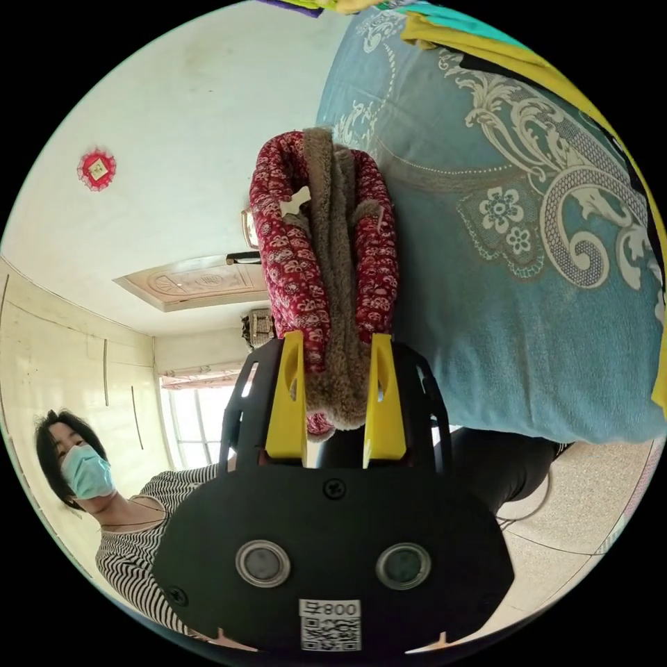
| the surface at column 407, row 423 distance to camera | 0.069 m. |
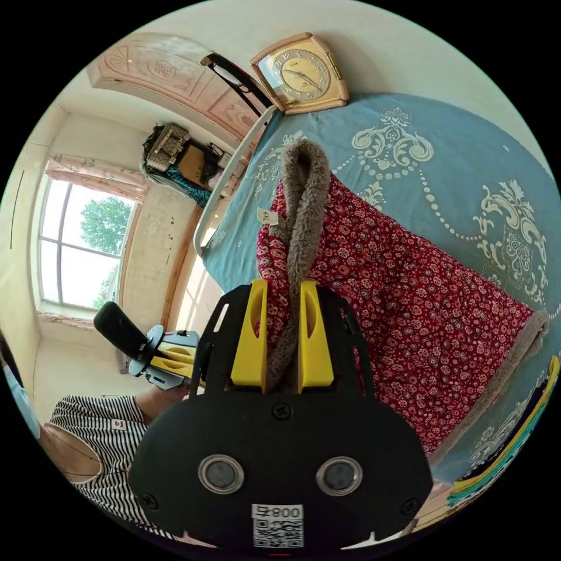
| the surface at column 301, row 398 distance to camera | 0.049 m. |
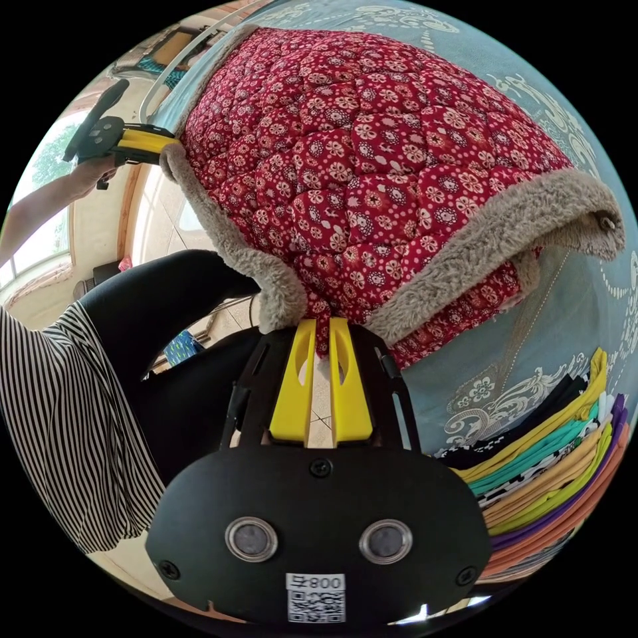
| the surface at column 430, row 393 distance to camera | 0.197 m. |
